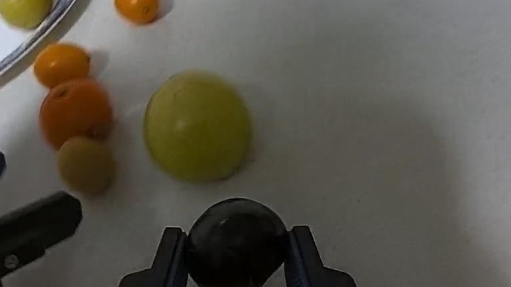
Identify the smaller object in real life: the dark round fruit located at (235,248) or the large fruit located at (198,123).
The dark round fruit
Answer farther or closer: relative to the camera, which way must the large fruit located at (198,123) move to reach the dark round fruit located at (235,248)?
Closer
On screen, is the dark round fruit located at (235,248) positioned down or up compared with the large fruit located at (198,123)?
Down
